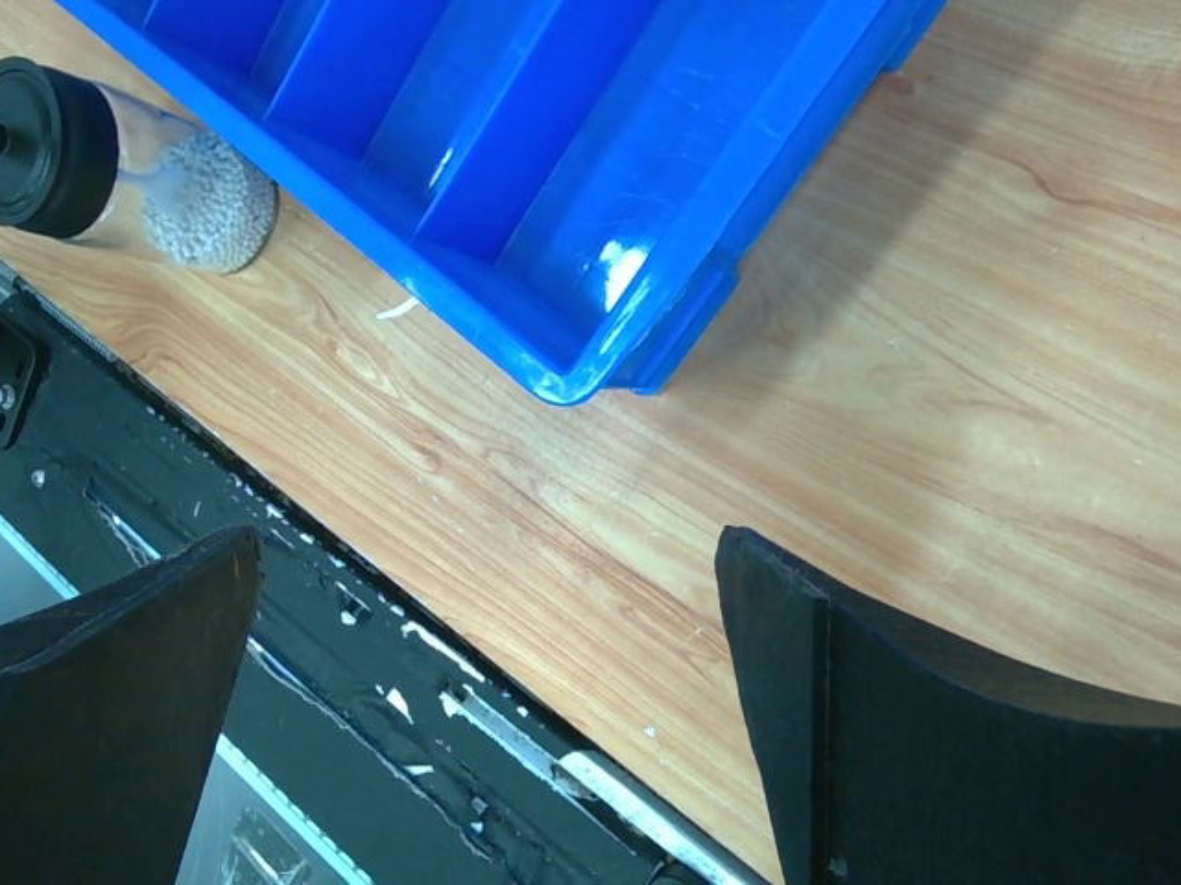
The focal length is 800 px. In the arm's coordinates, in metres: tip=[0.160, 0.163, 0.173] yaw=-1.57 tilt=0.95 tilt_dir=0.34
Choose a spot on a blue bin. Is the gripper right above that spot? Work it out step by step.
Blue bin: pixel (554, 148)
Where the gripper would land: (684, 494)
Gap right in the image ~ -0.047 m
Gap up in the image ~ 0.132 m
Image right, in the arm's axes = (cos(yaw), sin(yaw)) = (cos(-1.57), sin(-1.57)) = (0.001, -1.000)
Image up, in the arm's axes = (-sin(yaw), cos(yaw)) = (1.000, 0.001)
Move = gap right * image right + gap up * image up = -0.047 * (0.001, -1.000) + 0.132 * (1.000, 0.001) = (0.132, 0.047) m
New position = tip + move = (0.160, 0.163) + (0.132, 0.047) = (0.292, 0.210) m
Distance to move = sqrt(0.132**2 + 0.047**2) = 0.140 m
Lined up (within 0.02 m)? 0.140 >= 0.02, so no
